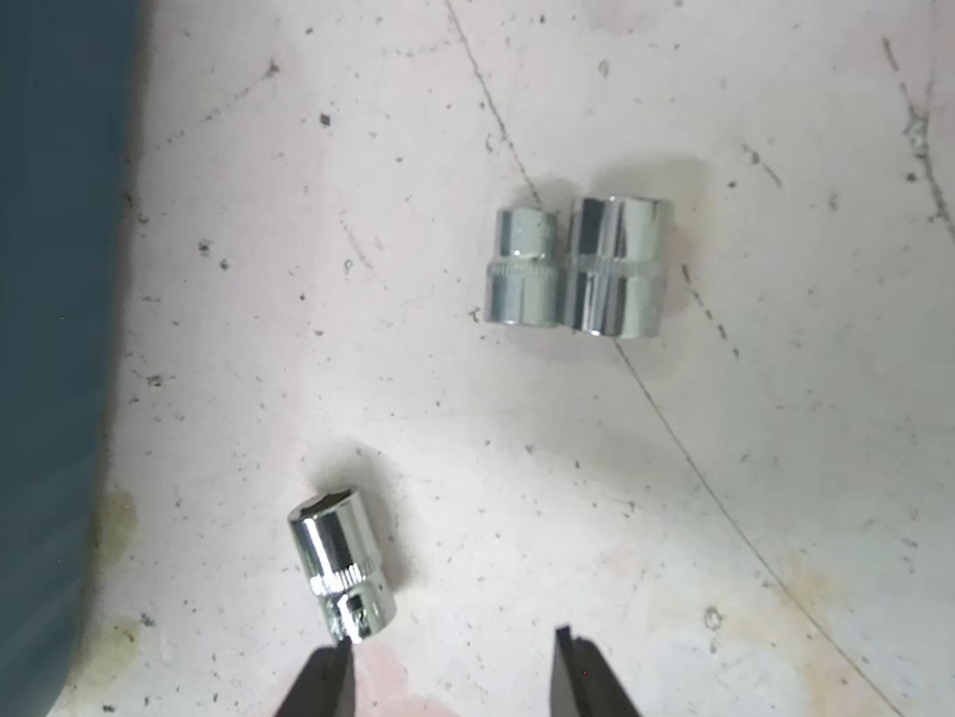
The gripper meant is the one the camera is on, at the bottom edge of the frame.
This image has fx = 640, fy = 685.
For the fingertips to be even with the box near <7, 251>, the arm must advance 0.045 m.
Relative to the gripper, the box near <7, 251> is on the left.
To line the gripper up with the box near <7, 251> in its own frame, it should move 0.079 m left and 0.046 m up.
